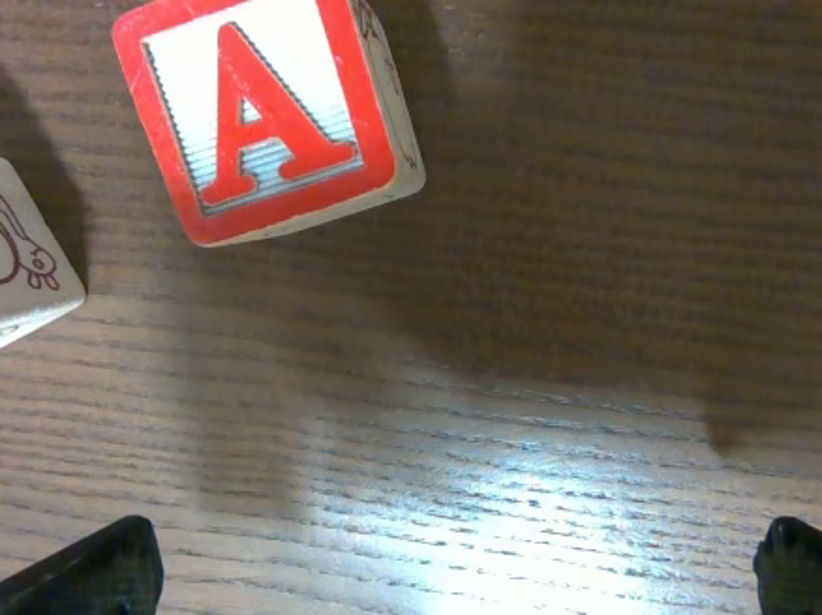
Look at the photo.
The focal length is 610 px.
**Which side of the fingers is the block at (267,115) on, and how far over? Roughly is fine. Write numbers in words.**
left: two centimetres

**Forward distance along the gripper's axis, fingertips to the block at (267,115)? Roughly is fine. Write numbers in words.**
one centimetre

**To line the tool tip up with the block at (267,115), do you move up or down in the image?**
up

